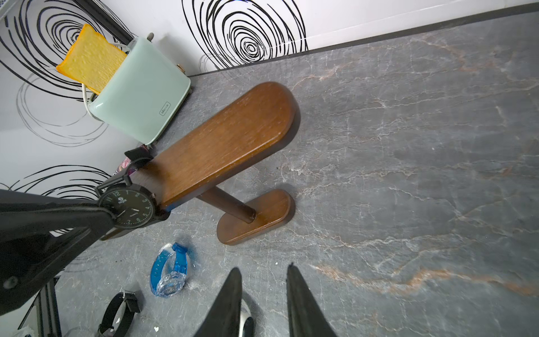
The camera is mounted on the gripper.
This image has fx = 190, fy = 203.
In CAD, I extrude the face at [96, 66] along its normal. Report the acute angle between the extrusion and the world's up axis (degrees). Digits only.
81
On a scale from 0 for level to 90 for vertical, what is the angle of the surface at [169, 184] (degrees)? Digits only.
6
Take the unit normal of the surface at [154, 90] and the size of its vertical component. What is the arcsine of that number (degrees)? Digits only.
3
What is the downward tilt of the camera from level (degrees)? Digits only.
51
